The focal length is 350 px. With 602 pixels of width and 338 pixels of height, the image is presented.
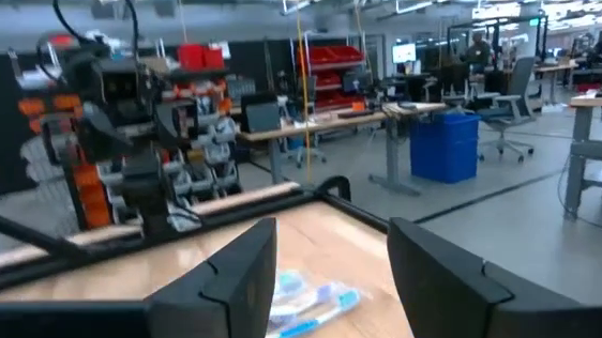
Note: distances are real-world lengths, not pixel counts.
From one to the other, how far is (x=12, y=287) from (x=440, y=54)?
575.2cm

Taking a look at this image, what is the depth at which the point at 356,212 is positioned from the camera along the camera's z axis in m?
0.72

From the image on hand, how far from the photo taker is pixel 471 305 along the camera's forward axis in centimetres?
6.2

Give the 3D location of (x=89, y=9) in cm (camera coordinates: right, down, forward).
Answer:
(-263.6, -199.4, 425.4)

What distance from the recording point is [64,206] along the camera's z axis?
94.63 inches

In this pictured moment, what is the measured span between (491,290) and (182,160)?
2452 mm

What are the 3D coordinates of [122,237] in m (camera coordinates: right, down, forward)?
(-0.355, 0.137, 0.680)

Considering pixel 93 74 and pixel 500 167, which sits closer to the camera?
pixel 93 74

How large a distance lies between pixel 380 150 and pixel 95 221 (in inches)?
141.08

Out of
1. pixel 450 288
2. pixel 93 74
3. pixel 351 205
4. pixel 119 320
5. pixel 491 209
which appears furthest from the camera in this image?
pixel 491 209

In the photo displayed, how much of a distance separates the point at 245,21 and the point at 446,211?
3916mm

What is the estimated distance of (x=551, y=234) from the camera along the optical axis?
2245 mm

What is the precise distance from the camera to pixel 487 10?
541.7cm

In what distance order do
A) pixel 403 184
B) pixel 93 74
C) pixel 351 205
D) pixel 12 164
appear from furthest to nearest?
1. pixel 12 164
2. pixel 403 184
3. pixel 351 205
4. pixel 93 74

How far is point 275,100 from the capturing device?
8.057ft

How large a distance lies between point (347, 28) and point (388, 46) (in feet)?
2.41

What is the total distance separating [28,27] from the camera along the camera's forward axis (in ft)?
13.04

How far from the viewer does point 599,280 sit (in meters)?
1.77

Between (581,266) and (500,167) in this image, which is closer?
(581,266)

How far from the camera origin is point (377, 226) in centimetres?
65.4

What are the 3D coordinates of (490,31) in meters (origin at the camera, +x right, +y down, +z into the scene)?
(2.860, -2.083, 5.223)

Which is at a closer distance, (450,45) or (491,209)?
(491,209)

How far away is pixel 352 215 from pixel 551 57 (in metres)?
6.03
